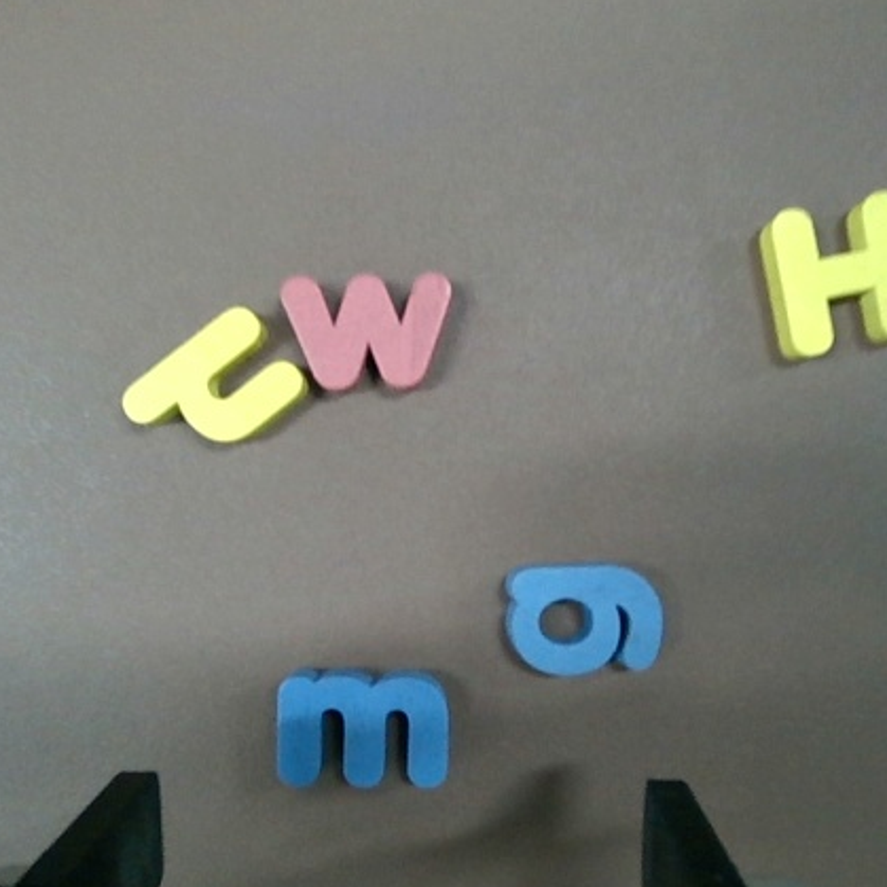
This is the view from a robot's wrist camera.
Next target the blue foam letter located at (621, 604): what gripper-frame move gets the fingertips there?
Answer: right by 5 cm; up by 4 cm; forward by 2 cm
